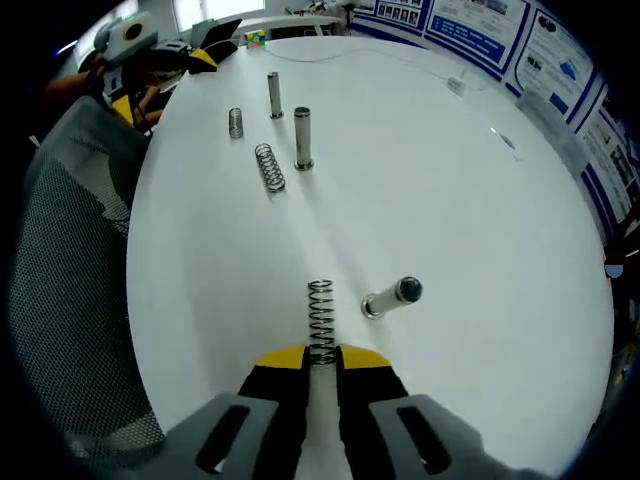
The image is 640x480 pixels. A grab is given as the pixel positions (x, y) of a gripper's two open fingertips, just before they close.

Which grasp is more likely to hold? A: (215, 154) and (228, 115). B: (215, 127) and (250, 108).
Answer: B

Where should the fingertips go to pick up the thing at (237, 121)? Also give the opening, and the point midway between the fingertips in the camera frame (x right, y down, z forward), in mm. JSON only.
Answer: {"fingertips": [[221, 129], [252, 120]], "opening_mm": 38, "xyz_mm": [-100, -140, 197]}

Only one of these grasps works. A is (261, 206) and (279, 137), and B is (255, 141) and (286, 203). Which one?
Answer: B

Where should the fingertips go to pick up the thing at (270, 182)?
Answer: [[260, 142], [283, 198]]

